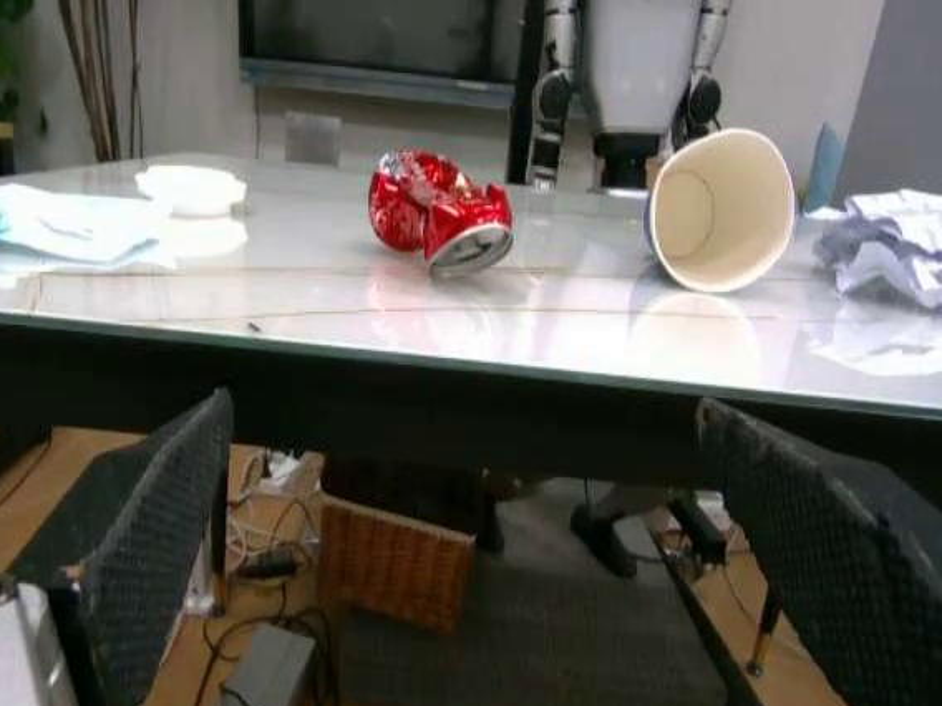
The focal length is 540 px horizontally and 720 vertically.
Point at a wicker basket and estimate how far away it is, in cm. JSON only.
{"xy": [402, 567], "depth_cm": 105.3}
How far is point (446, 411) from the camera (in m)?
0.25
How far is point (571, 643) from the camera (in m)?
1.09
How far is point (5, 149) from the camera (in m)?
1.49
